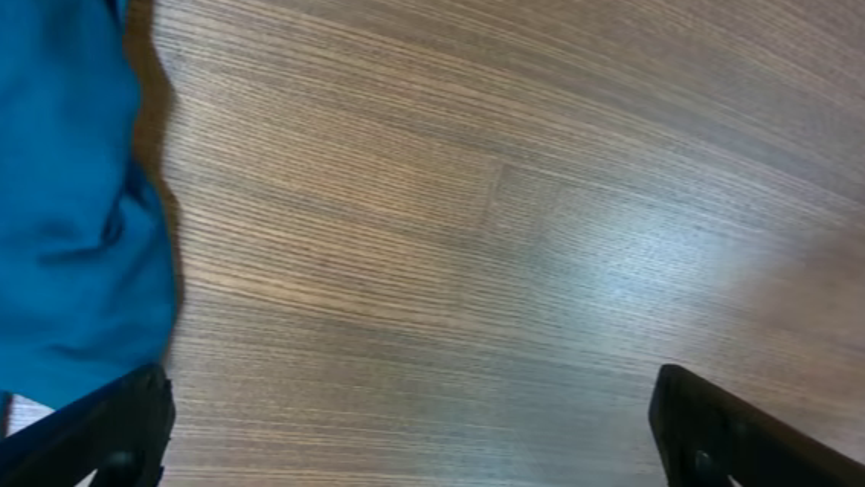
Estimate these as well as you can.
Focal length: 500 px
Is the gap between the fingertips and the navy fabric garment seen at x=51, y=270 smaller than 33 cm? Yes.
